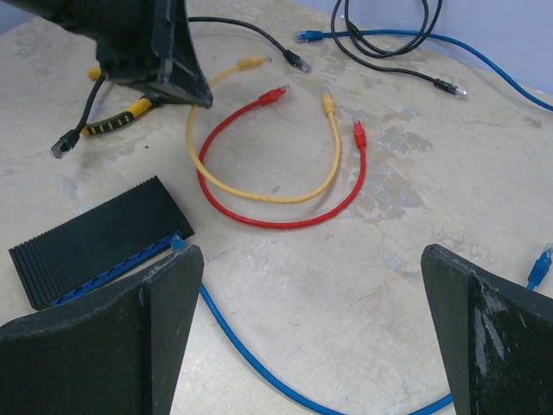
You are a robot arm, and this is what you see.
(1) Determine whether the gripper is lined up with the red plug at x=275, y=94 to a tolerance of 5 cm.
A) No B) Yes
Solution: A
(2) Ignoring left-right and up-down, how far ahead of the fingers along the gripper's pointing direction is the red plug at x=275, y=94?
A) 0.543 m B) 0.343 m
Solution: B
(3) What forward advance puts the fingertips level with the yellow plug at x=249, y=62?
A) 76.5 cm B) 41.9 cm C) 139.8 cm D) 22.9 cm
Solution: B
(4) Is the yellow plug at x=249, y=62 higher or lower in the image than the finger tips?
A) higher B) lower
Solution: A
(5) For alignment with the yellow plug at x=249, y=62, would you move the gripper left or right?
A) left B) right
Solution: A
